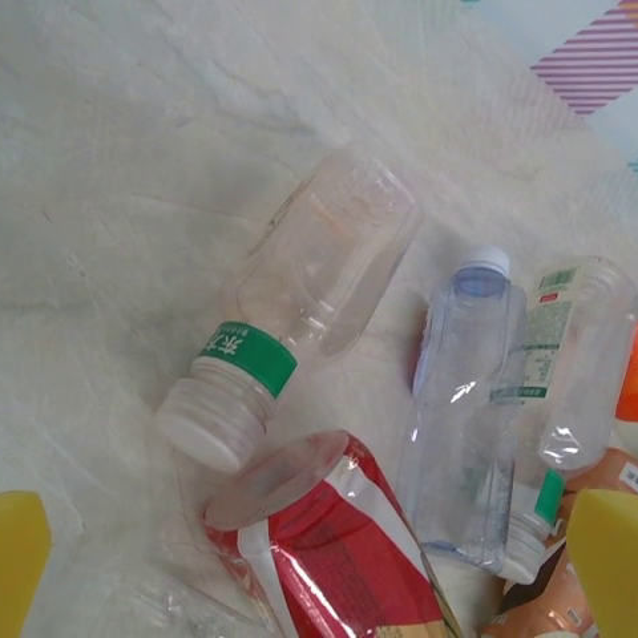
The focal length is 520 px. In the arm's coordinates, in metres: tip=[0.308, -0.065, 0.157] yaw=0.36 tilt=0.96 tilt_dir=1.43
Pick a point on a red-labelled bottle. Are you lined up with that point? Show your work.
Red-labelled bottle: at (323, 544)
Going straight down, the gripper lands at: (102, 513)
Error right in the image: about 0.057 m
Error up in the image: about -0.010 m
Image right, in the arm's axes = (cos(yaw), sin(yaw)) = (cos(0.36), sin(0.36)) = (0.936, 0.352)
Image up, in the arm's axes = (-sin(yaw), cos(yaw)) = (-0.352, 0.936)
Move = error right * image right + error up * image up = 0.057 * (0.936, 0.352) + (-0.010) * (-0.352, 0.936) = (0.057, 0.011) m
Goal = tip + move = (0.308, -0.065) + (0.057, 0.011) = (0.365, -0.054) m
Length of the move = sqrt(0.057^2 + 0.011^2) = 0.058 m
Lined up (within 0.02 m)? 0.058 >= 0.02, so no
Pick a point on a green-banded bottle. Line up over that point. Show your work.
Green-banded bottle: at (286, 306)
Going straight down, the gripper lands at: (102, 513)
Error right in the image: about 0.049 m
Error up in the image: about 0.079 m
Image right, in the arm's axes = (cos(yaw), sin(yaw)) = (cos(0.36), sin(0.36)) = (0.936, 0.352)
Image up, in the arm's axes = (-sin(yaw), cos(yaw)) = (-0.352, 0.936)
Move = error right * image right + error up * image up = 0.049 * (0.936, 0.352) + 0.079 * (-0.352, 0.936) = (0.018, 0.091) m
Goal = tip + move = (0.308, -0.065) + (0.018, 0.091) = (0.326, 0.026) m
Length of the move = sqrt(0.018^2 + 0.091^2) = 0.093 m
Already lined up (within 0.02 m)? 0.093 >= 0.02, so no
